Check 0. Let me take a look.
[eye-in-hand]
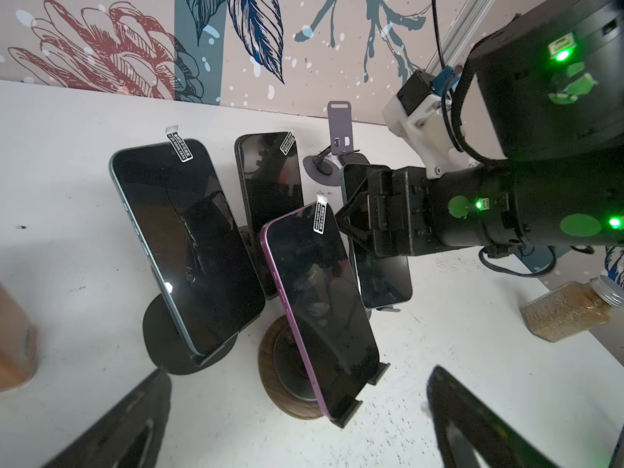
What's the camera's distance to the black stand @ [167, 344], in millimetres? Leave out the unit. 229
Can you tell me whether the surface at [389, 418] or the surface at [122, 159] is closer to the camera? surface at [122, 159]
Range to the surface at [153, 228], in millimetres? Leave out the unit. 174
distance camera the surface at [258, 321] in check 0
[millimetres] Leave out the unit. 279
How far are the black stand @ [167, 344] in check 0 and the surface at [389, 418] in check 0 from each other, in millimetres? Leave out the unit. 226
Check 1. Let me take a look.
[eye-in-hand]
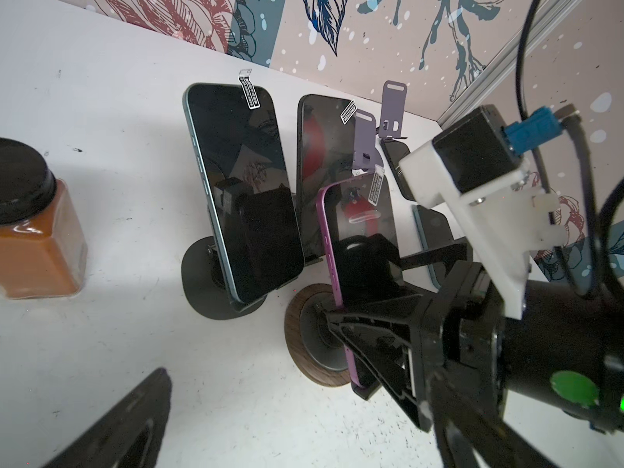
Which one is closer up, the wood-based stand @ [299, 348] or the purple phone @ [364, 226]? purple phone
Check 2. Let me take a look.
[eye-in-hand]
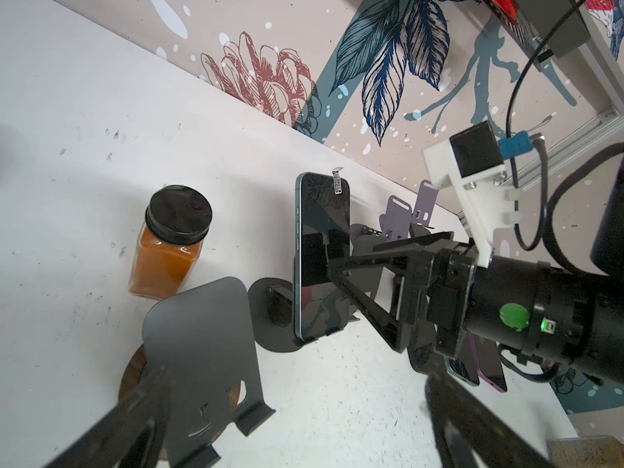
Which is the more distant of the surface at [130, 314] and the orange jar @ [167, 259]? surface at [130, 314]
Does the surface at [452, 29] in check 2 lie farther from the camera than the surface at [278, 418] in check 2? yes
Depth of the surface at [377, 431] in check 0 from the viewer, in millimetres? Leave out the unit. 261
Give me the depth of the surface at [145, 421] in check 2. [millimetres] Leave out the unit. 76
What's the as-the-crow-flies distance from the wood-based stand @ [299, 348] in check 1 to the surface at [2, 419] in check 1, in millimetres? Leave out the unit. 197
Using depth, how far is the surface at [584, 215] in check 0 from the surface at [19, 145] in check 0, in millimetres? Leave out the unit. 514
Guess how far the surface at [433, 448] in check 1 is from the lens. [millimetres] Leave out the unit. 267
